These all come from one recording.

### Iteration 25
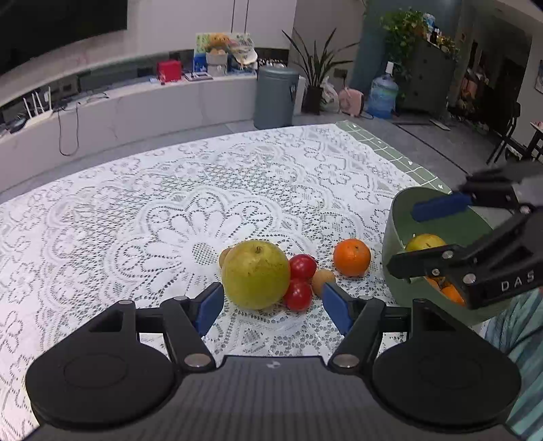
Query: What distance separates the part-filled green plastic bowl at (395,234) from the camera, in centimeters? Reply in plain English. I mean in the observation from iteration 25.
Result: Around 21.7 cm.
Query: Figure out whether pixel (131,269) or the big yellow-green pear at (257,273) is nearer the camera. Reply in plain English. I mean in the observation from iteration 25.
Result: The big yellow-green pear at (257,273), it seems.

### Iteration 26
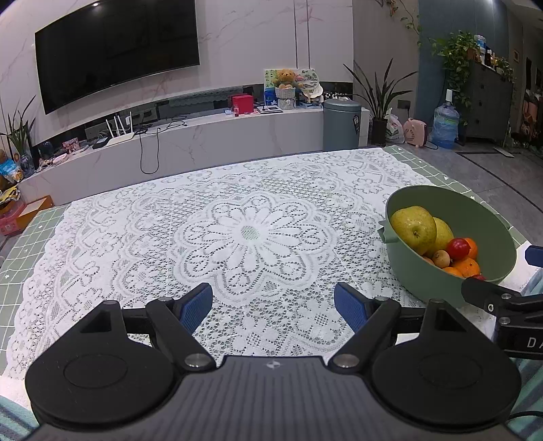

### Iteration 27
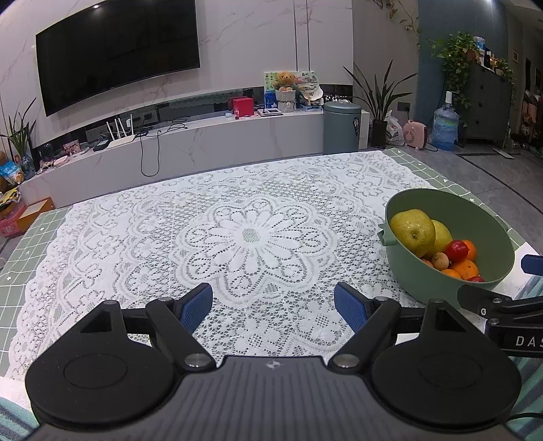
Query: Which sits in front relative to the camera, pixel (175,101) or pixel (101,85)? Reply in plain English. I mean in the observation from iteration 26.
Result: Looks like pixel (101,85).
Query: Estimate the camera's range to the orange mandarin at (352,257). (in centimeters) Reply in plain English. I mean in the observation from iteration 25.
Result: Around 26.3 cm.
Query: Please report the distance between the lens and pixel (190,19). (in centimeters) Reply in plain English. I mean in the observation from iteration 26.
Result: Maybe 114.6 cm.
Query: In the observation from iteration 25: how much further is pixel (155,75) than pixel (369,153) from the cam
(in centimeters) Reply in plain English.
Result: 78.2 cm farther.
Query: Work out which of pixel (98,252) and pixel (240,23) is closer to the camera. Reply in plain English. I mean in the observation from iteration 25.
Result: Pretty sure it's pixel (98,252).
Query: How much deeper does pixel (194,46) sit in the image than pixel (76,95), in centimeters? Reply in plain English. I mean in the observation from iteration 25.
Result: That's about 23.0 cm.
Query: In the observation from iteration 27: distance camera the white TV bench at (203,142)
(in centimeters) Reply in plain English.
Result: The camera is 151.1 cm from the white TV bench at (203,142).
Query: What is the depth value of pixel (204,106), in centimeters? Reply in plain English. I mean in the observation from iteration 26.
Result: I'd estimate 165.0 cm.
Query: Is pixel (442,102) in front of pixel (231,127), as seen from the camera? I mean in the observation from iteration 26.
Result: no
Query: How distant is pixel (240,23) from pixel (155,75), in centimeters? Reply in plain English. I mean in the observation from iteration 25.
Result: Somewhere around 67.9 cm.
